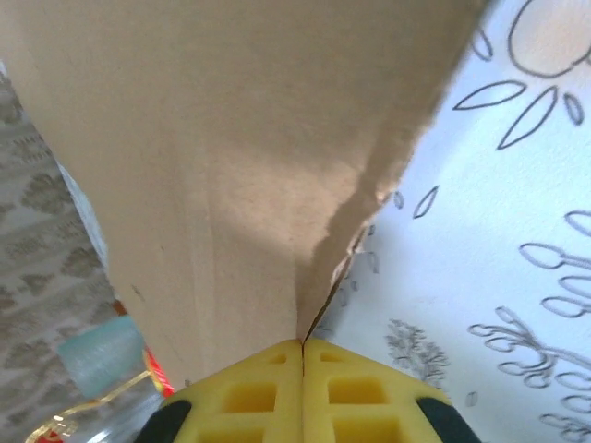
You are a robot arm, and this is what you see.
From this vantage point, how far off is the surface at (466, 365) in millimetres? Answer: ~80 mm
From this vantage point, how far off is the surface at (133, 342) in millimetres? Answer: ~453 mm
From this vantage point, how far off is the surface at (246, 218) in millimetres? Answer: ~119 mm
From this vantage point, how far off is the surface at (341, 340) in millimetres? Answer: ~116 mm
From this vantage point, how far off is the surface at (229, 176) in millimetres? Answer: ~116 mm
